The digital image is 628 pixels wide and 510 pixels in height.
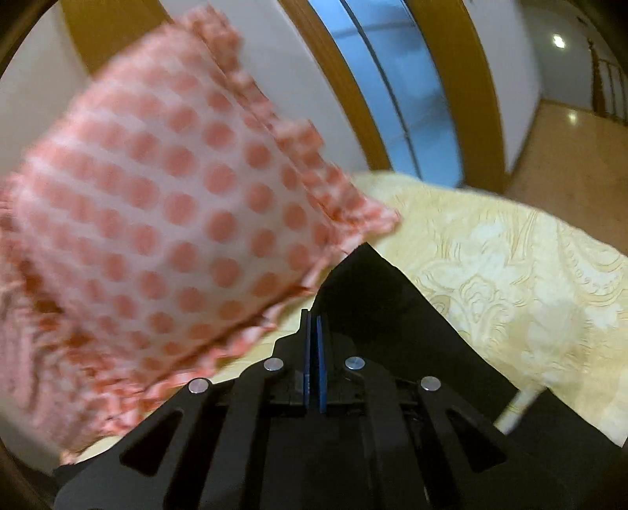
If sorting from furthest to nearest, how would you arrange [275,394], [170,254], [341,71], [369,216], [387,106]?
[387,106], [341,71], [369,216], [170,254], [275,394]

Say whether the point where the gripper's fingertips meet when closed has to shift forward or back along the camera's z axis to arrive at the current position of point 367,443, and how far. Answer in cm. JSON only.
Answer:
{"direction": "back", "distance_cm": 8.3}

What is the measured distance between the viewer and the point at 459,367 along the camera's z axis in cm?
12.5

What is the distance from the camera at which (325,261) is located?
27.5 centimetres

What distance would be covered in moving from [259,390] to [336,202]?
27.6 cm

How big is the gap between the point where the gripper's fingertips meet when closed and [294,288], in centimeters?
14.2

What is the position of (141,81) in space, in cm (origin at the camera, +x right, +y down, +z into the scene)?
(-19.2, -19.7, 16.6)

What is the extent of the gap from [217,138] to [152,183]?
8.0 centimetres

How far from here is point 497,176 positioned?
106.0 cm

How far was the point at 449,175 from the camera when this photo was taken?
126.5 centimetres

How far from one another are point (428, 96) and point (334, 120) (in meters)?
0.98

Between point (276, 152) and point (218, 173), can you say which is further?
point (276, 152)

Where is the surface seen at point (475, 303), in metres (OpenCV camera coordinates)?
(0.133, 0.038, 0.163)

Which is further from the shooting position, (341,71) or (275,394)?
(341,71)

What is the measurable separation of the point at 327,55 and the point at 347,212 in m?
0.39

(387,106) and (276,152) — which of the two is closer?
(276,152)

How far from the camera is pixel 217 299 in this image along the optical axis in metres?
0.24

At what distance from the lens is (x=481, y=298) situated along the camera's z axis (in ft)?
0.54

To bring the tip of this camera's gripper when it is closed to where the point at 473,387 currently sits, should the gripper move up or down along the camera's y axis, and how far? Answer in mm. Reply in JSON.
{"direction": "down", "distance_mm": 47}

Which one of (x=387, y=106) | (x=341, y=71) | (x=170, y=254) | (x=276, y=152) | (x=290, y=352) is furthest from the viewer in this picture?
(x=387, y=106)

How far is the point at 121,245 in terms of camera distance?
18.8cm

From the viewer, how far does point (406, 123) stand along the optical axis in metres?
0.98

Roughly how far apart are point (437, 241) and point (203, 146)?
255 millimetres

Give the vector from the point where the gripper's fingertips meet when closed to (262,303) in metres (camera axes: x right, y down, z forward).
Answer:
(-0.057, 0.016, 0.136)

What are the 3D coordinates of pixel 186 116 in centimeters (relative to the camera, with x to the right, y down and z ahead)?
(-12.9, -14.3, 19.3)

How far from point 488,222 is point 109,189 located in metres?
0.39

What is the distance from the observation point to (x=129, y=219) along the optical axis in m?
0.19
